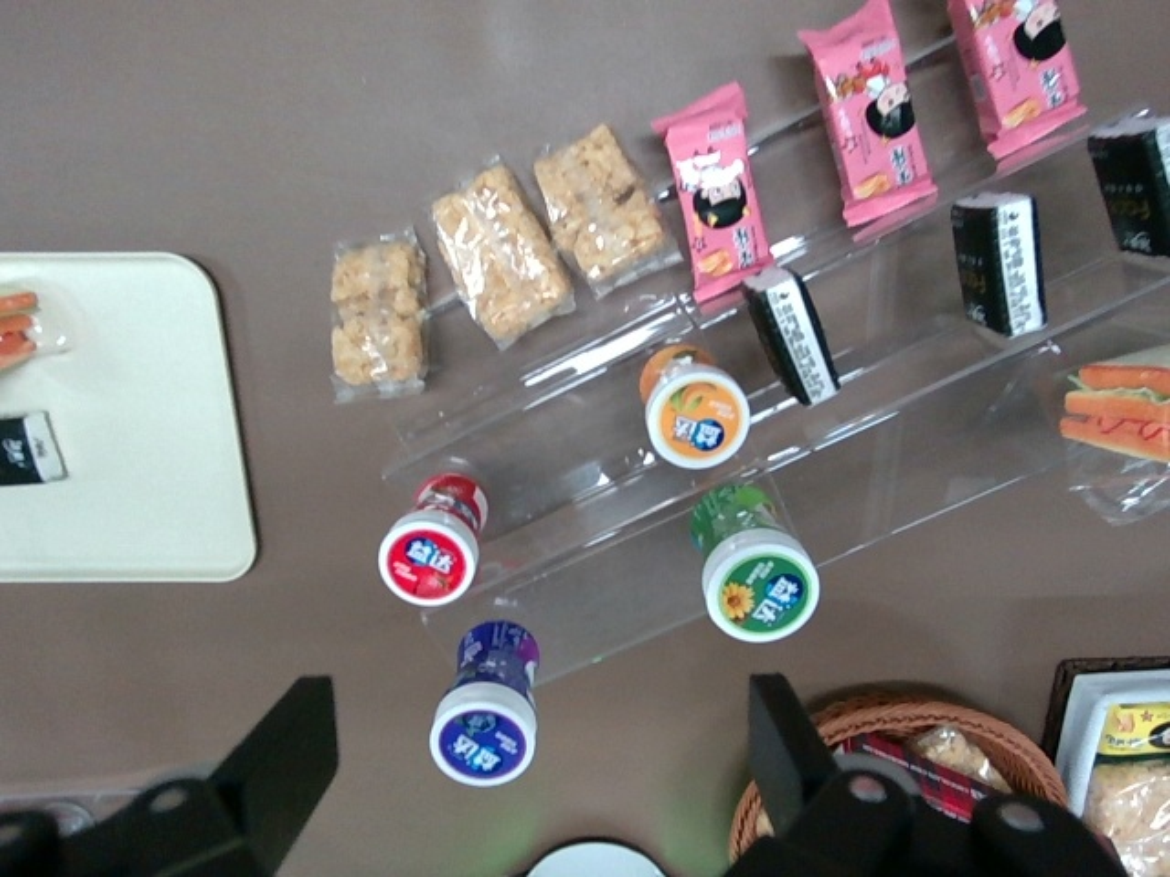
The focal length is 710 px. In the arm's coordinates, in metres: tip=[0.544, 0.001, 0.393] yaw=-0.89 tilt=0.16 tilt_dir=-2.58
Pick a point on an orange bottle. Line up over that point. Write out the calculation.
Orange bottle: at (695, 406)
Going straight down, the gripper lands at: (592, 360)
Error right in the image ≈ 0.058 m
Error up in the image ≈ 0.005 m (as if seen from straight overhead; perspective puts the point's pixel below the landing spot)
Image right, in the arm's axes = (cos(yaw), sin(yaw)) = (cos(-0.89), sin(-0.89)) = (0.629, -0.777)
Image up, in the arm's axes = (-sin(yaw), cos(yaw)) = (0.777, 0.629)
Move = error right × image right + error up × image up = 0.058 × (0.629, -0.777) + 0.005 × (0.777, 0.629) = (0.040, -0.042) m
New position = tip + move = (0.544, 0.001) + (0.040, -0.042) = (0.584, -0.041) m
Length of the move = √(0.040² + (-0.042)²) = 0.058 m
Lined up before the move (within 0.02 m)? 0.058 ≥ 0.02, so no
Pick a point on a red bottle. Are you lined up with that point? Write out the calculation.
Red bottle: at (432, 539)
Going straight down, the gripper lands at: (592, 360)
Error right in the image ≈ -0.087 m
Error up in the image ≈ -0.070 m
Image right, in the arm's axes = (cos(yaw), sin(yaw)) = (cos(-0.89), sin(-0.89)) = (0.629, -0.777)
Image up, in the arm's axes = (-sin(yaw), cos(yaw)) = (0.777, 0.629)
Move = error right × image right + error up × image up = -0.087 × (0.629, -0.777) + (-0.070) × (0.777, 0.629) = (-0.109, 0.024) m
New position = tip + move = (0.544, 0.001) + (-0.109, 0.024) = (0.435, 0.025) m
Length of the move = √((-0.109)² + 0.024²) = 0.112 m
Lined up (within 0.02 m)? 0.112 ≥ 0.02, so no
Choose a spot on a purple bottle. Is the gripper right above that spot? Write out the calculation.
Purple bottle: at (489, 704)
Going straight down, the gripper lands at: (592, 360)
Error right in the image ≈ -0.050 m
Error up in the image ≈ -0.135 m
Image right, in the arm's axes = (cos(yaw), sin(yaw)) = (cos(-0.89), sin(-0.89)) = (0.629, -0.777)
Image up, in the arm's axes = (-sin(yaw), cos(yaw)) = (0.777, 0.629)
Move = error right × image right + error up × image up = -0.050 × (0.629, -0.777) + (-0.135) × (0.777, 0.629) = (-0.136, -0.046) m
New position = tip + move = (0.544, 0.001) + (-0.136, -0.046) = (0.408, -0.045) m
Length of the move = √((-0.136)² + (-0.046)²) = 0.144 m
Lined up (within 0.02 m)? 0.144 ≥ 0.02, so no
